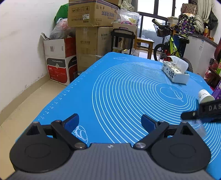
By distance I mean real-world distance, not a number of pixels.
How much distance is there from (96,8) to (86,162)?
0.811 metres

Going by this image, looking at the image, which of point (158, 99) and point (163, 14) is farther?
point (163, 14)

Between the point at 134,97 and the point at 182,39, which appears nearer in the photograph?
the point at 134,97

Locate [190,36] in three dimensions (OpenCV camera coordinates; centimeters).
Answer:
(138.7, -93.6, 120.1)

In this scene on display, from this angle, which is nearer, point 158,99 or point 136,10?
point 158,99

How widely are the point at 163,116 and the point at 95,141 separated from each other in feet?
0.584

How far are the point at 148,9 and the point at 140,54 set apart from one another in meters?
1.491

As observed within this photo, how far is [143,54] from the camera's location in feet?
7.441

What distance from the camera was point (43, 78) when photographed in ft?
3.512

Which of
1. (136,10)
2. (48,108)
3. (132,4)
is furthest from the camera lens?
(136,10)

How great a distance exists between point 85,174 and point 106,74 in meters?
0.376

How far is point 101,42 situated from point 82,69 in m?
0.336

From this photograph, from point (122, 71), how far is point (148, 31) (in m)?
2.828

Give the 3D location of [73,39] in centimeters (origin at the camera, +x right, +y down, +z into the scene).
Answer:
(-35.3, -48.4, 86.0)

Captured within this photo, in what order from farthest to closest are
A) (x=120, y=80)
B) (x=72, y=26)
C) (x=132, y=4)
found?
(x=132, y=4), (x=72, y=26), (x=120, y=80)

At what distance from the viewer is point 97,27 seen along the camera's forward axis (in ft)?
2.298

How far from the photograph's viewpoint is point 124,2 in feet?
4.144

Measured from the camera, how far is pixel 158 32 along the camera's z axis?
1.206 meters

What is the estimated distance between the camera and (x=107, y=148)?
0.057 m

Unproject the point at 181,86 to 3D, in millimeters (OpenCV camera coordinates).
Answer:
(311, -19, 373)

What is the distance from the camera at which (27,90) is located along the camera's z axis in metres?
0.869

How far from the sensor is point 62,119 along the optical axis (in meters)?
0.209

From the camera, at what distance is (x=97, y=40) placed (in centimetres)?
76.1
